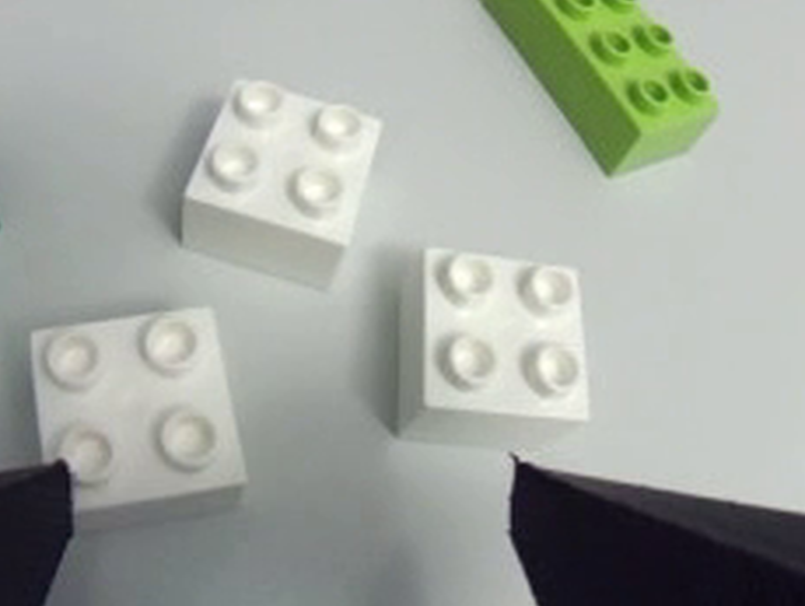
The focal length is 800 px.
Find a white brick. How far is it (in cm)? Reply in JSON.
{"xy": [274, 194], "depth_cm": 14.5}
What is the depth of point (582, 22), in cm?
18.5
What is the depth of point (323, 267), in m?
0.152
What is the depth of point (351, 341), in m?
0.156
